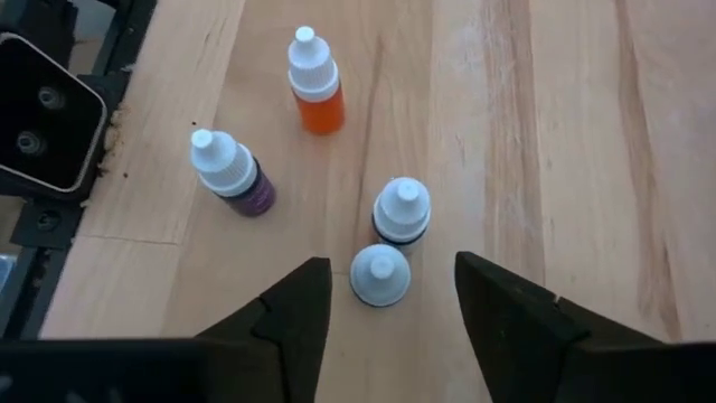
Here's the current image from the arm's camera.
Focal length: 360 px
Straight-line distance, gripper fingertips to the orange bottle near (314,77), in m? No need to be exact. 0.07
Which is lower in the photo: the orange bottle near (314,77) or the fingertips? the fingertips
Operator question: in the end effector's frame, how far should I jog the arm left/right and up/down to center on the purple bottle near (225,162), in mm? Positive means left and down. (51, -29)
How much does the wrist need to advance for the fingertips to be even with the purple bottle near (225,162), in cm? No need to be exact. 1
